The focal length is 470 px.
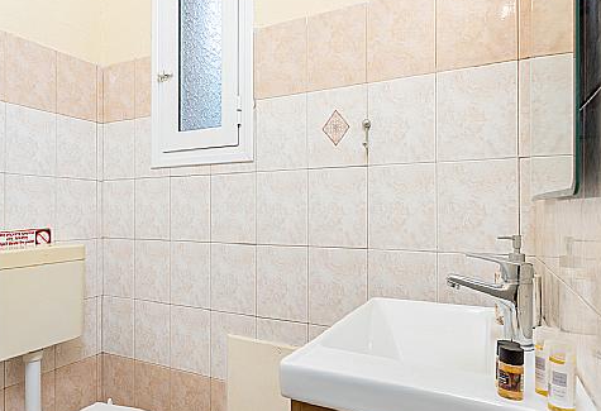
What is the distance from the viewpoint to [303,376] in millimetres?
740

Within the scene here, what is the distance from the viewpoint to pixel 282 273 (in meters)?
1.62

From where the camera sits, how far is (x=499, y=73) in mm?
1351

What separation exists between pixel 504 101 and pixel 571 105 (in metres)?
0.55

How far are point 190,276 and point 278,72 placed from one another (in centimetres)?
83

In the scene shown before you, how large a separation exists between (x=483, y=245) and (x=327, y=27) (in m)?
0.85

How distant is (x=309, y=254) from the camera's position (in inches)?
62.3

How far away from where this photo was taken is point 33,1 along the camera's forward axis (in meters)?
1.75

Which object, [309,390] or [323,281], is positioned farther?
[323,281]

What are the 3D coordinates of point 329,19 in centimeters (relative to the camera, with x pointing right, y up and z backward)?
(9, 61, -158)

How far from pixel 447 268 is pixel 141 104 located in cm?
137

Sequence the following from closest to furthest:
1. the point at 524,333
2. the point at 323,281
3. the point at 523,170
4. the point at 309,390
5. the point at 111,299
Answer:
the point at 309,390 → the point at 524,333 → the point at 523,170 → the point at 323,281 → the point at 111,299

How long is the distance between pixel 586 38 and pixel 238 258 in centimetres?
125

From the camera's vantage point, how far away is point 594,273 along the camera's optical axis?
0.64 m

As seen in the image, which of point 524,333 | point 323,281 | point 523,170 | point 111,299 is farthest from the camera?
point 111,299

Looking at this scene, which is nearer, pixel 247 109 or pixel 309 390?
pixel 309 390

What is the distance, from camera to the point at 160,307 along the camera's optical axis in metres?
1.87

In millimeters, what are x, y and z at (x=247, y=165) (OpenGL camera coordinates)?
(-195, 145, -1698)

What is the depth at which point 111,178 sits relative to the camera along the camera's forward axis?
6.58 ft

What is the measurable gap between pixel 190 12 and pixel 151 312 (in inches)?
48.4

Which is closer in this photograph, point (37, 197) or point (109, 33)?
point (37, 197)

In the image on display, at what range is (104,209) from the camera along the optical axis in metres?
2.02

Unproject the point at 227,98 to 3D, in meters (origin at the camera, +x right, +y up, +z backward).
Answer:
(-0.28, 0.40, -1.75)
